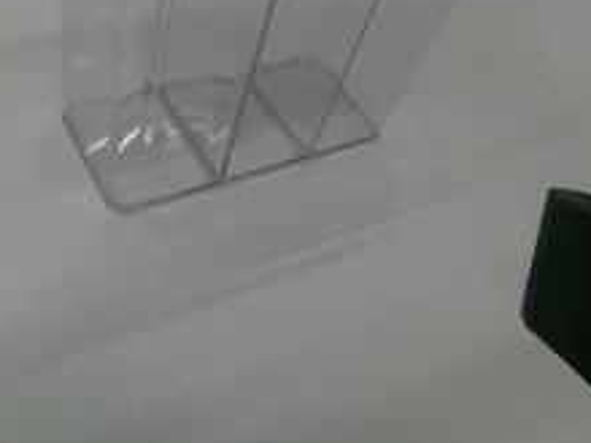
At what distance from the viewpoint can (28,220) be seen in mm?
184

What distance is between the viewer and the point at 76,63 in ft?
0.60

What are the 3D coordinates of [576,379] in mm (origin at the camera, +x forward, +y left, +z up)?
(212, -91, -52)

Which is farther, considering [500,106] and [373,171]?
[500,106]

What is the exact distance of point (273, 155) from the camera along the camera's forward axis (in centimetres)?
22.4

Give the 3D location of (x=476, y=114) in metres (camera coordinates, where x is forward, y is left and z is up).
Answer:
(0.294, -0.084, 0.051)

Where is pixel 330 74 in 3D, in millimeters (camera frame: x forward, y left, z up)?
(203, -11, 50)

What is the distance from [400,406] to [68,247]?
4.51 inches

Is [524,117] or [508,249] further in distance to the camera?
[524,117]

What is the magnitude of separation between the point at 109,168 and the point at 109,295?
0.04 m

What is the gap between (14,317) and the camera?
163 millimetres

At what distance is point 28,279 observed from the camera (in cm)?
17.1

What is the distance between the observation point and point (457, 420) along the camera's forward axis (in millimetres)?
188

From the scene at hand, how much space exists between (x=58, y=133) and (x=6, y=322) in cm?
8.1

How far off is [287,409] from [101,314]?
0.202 feet

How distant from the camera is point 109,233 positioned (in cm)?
19.1

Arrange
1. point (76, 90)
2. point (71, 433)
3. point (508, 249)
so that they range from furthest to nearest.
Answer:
point (508, 249) > point (76, 90) > point (71, 433)

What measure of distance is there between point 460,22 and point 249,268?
0.736 feet

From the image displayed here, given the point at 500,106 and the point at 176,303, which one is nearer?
the point at 176,303

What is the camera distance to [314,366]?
7.25 inches

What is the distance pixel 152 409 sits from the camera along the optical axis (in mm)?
160

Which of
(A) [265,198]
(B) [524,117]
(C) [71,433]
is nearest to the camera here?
(C) [71,433]

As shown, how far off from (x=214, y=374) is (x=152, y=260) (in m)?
0.04
